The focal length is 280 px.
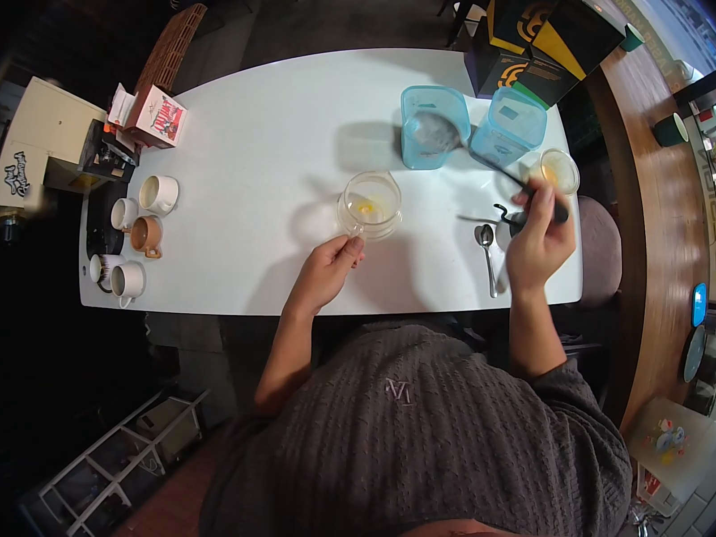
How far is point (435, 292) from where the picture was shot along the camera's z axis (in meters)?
0.490

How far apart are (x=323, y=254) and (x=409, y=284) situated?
0.194m

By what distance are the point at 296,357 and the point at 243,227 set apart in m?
0.312

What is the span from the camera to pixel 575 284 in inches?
17.92

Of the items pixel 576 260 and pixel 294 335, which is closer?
pixel 294 335

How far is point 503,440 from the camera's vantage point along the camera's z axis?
0.160 metres

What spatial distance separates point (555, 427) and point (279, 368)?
1.096 feet

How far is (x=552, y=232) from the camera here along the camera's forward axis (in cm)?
21.5

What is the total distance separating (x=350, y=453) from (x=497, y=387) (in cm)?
15.3

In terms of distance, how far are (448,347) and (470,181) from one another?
1.056 feet

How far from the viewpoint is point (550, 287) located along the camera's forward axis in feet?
1.500

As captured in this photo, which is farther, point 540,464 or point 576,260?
point 576,260

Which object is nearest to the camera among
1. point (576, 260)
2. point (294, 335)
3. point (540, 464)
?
point (540, 464)

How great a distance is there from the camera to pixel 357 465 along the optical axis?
16.2cm

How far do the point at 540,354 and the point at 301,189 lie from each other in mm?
489

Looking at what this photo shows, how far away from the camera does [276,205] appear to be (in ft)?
1.713

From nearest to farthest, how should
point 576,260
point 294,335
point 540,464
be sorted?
point 540,464 < point 294,335 < point 576,260

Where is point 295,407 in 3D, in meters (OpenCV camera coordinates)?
(-0.065, 0.139, 0.248)

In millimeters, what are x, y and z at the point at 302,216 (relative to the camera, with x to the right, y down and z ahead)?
(-106, -99, 516)

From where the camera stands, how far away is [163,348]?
5.254 ft

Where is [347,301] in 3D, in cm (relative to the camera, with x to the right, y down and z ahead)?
(-1.9, 5.9, 49.6)

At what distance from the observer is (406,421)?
19.7cm
